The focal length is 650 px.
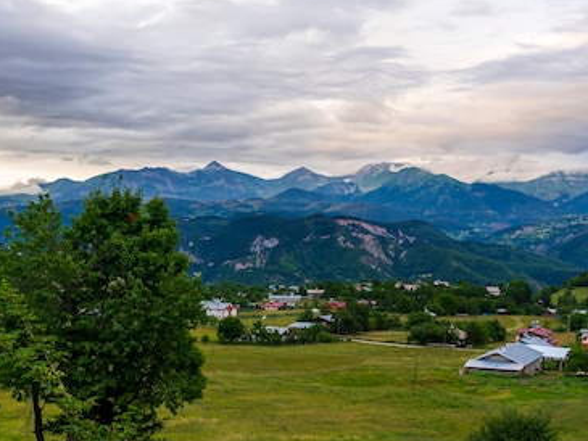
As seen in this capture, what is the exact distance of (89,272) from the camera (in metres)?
23.7

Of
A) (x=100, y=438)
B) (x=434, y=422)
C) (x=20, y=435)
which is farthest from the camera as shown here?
(x=434, y=422)

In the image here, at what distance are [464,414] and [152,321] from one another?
45.8 metres

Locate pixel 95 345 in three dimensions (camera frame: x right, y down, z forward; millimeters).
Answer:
(-6876, 4342, 22388)

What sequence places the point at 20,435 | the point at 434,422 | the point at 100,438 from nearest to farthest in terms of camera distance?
the point at 100,438, the point at 20,435, the point at 434,422

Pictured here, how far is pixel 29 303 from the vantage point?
23162mm

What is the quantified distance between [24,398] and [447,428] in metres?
37.9

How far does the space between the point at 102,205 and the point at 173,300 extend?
16.9 feet

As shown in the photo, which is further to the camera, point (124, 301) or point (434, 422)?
point (434, 422)

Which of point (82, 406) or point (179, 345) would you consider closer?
point (82, 406)

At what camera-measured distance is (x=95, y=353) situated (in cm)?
2245

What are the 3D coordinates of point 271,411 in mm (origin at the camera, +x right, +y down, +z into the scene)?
(-2157, 18149, 61237)

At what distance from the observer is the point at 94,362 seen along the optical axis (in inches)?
889

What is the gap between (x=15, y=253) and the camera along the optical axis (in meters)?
24.1

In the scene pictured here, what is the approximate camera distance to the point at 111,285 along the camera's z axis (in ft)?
78.7

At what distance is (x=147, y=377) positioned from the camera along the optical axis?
23.7m

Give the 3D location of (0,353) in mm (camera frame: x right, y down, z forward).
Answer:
(-8995, 4087, 19793)

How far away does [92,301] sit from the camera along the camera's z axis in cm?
2385

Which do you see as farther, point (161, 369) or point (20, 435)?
point (20, 435)

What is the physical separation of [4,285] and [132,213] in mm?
7231

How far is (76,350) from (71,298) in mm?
2061

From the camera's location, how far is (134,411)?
45.2 feet

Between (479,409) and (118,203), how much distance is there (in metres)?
50.1
